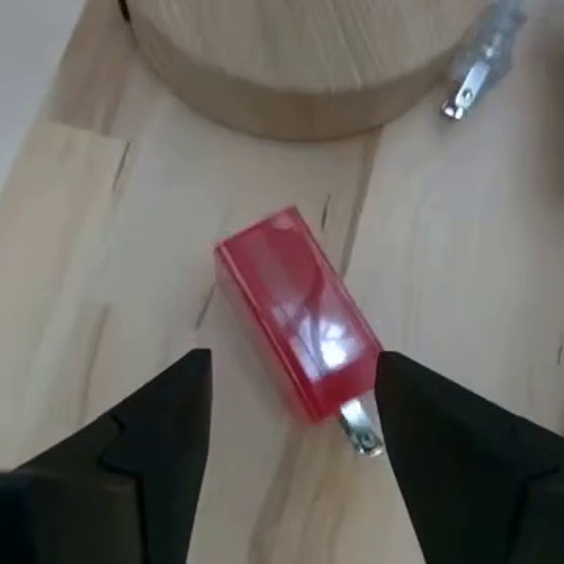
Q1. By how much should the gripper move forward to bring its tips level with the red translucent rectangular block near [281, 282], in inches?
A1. Projected onto the approach axis, the distance from the fingertips to the red translucent rectangular block near [281, 282] comes to 1.5 in.

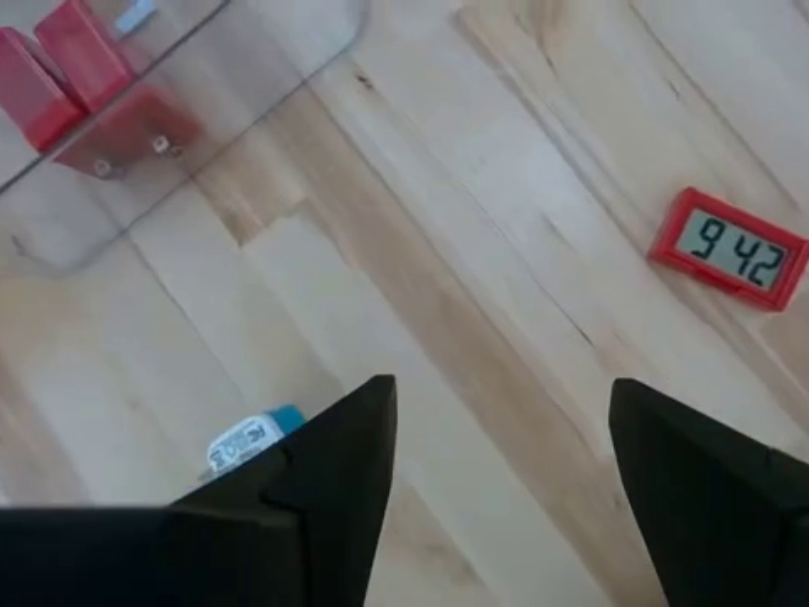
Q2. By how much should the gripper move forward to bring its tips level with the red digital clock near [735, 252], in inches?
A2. Projected onto the approach axis, the distance from the fingertips to the red digital clock near [735, 252] comes to 5.9 in.

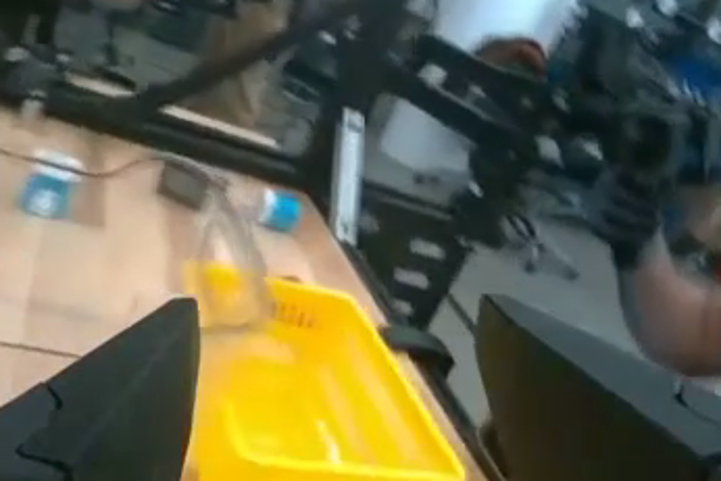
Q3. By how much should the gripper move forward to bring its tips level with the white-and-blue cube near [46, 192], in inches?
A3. Projected onto the approach axis, the distance from the fingertips to the white-and-blue cube near [46, 192] comes to 14.6 in.

